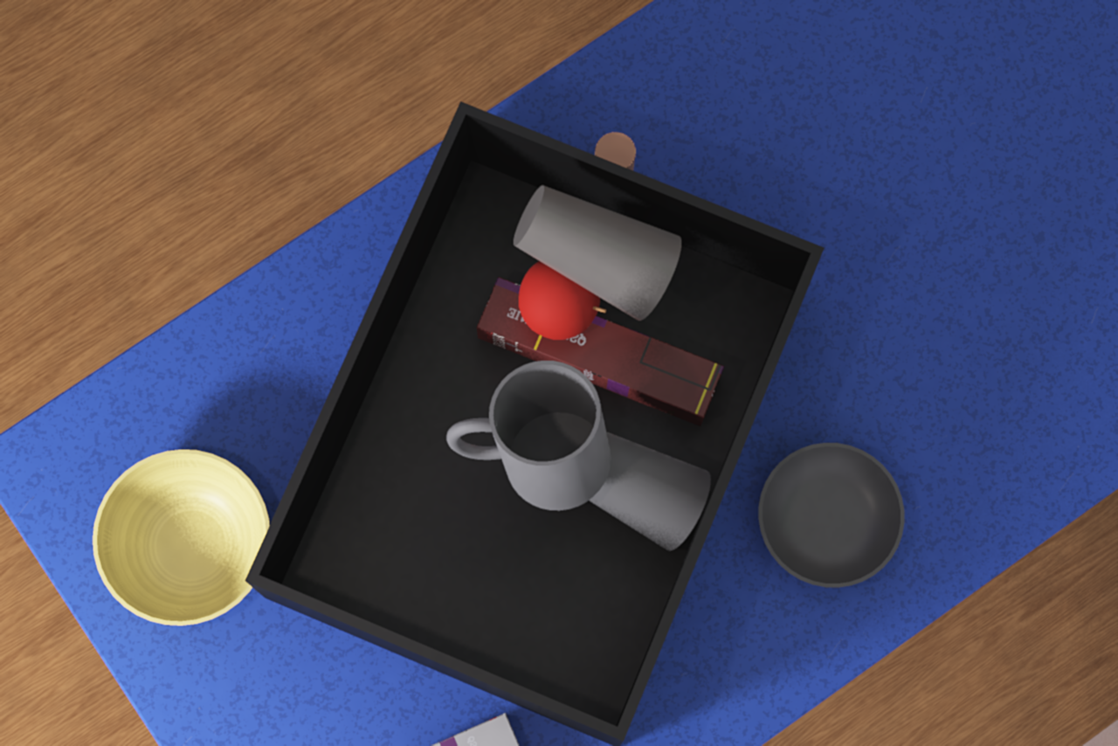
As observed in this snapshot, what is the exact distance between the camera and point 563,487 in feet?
5.18

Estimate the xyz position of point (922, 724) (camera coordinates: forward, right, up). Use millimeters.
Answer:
(2376, 398, -384)

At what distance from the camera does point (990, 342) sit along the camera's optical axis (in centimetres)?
175.5

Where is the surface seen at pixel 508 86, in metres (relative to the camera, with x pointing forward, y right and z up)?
(2.525, -0.058, 0.332)

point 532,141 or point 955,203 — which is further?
point 955,203

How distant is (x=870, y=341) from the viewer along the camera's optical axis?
1.75 meters

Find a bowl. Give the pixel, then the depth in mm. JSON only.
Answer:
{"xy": [179, 536], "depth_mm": 1714}

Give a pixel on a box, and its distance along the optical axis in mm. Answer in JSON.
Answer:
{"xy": [609, 357], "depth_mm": 1708}

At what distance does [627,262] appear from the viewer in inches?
63.49

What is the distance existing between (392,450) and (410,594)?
11.6cm

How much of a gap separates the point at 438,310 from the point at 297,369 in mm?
123

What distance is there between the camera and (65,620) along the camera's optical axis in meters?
2.39

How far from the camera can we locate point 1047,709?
2380mm

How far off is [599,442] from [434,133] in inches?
40.25

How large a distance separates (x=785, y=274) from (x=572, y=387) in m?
0.23

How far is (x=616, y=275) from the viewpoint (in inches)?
63.58

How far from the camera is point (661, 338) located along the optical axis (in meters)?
1.75
